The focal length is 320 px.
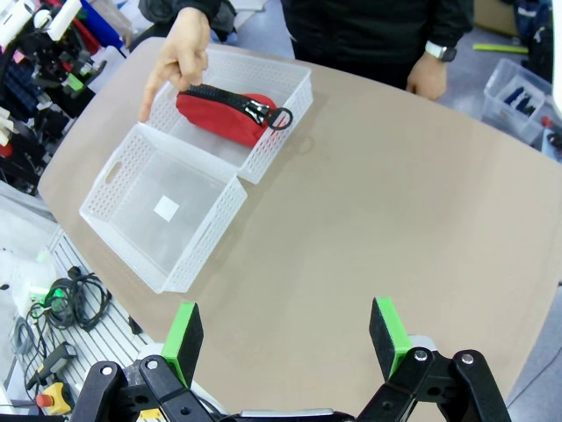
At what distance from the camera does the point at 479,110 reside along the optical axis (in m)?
1.399

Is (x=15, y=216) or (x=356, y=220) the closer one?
(x=356, y=220)

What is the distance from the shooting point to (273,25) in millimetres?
2156

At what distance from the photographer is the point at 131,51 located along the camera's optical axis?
5.990ft

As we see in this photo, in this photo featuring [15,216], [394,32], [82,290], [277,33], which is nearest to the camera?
[394,32]

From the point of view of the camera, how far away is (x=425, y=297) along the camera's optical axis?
38.9 centimetres

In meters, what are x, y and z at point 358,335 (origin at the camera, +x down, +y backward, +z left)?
(0.159, -0.400, -0.103)

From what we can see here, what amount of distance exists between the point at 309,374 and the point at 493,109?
5.217 ft

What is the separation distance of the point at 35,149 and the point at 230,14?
2.104 m

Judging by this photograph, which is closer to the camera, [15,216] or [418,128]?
[418,128]

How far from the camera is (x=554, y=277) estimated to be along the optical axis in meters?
0.331

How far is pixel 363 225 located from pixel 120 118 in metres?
0.666

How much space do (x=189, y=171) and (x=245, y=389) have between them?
39.6cm

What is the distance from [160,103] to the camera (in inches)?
23.63

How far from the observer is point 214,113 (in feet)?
1.739

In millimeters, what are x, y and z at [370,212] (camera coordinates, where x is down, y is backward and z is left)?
(-6, -456, -130)

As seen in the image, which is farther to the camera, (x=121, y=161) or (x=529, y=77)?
(x=529, y=77)

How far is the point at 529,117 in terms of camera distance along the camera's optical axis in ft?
3.935

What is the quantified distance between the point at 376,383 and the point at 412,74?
58.1cm

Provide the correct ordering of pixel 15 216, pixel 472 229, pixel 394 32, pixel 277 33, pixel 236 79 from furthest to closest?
1. pixel 277 33
2. pixel 15 216
3. pixel 236 79
4. pixel 394 32
5. pixel 472 229

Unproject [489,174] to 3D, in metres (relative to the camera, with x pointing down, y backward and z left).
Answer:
(-0.065, -0.415, -0.319)

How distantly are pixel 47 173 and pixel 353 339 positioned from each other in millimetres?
939

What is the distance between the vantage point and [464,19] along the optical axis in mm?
442
